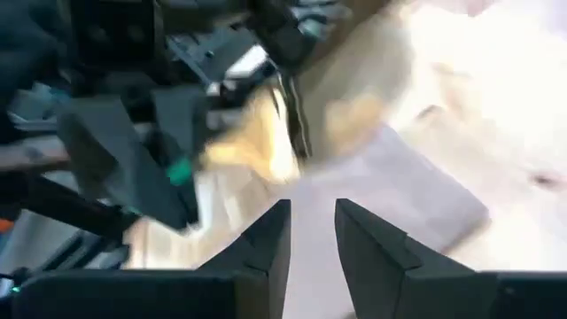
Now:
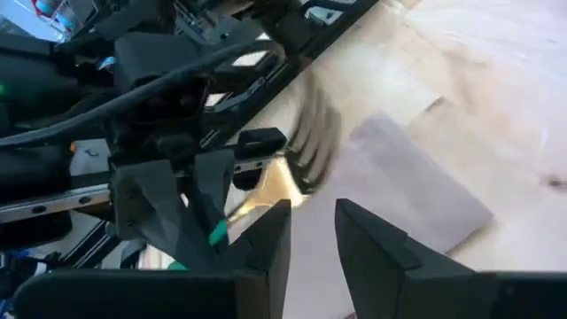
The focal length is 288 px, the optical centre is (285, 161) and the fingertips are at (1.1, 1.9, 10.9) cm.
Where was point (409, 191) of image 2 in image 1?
[406, 191]
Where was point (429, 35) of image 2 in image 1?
[416, 48]
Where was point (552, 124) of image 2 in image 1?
[535, 128]
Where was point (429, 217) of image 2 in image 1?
[425, 214]
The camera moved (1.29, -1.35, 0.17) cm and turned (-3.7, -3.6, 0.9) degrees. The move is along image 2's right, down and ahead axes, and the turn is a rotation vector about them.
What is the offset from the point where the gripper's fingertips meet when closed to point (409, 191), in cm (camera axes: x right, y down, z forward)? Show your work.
Same point in image 1: (406, 191)
Lens distortion: small
Without the rotation = (406, 191) rotated by (3.7, 3.6, -0.9) degrees = (428, 171)
Parallax in y = 171 − 191 = -20 px
Pixels from centre = 171 − 161 = 10 px
Depth = (focal length × move down − pixels from centre × move ahead) / parallax = (288 × (-1.35) − 10 × 0.17) / (-20) = (-388.8 − 1.7) / (-20) = -390.5 / (-20) = 19.5 cm
Right of the camera = (x − centre x) × depth / focal length = (409 − 285) × 19.5 / 288 = 8.4 cm
Down from the camera = (y − centre y) × depth / focal length = (191 − 161) × 19.5 / 288 = 2.0 cm
Offset = (right, down, depth) − fingertips = (8.4, 2.0, 19.5) − (1.1, 1.9, 10.9) = (7.3, 0.1, 8.6) cm
Would the fingertips close on that exact spot? no
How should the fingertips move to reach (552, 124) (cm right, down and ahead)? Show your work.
Same point in image 1: (535, 128)
Lens distortion: small
Without the rotation = (535, 128) rotated by (3.7, 3.6, -0.9) degrees = (571, 102)
Parallax in y = 102 − 124 = -22 px
Pixels from centre = 102 − 161 = -59 px
Depth = (focal length × move down − pixels from centre × move ahead) / parallax = (288 × (-1.35) − (-59) × 0.17) / (-22) = (-388.8 − (-10.03)) / (-22) = -378.77 / (-22) = 17.2 cm
Right of the camera ≈ 16.2 cm
Down from the camera ≈ -2.2 cm
Offset = (right, down, depth) − fingertips = (16.2, -2.2, 17.2) − (1.1, 1.9, 10.9) = (15.1, -4.1, 6.3) cm
Would the fingertips close on that exact spot? no
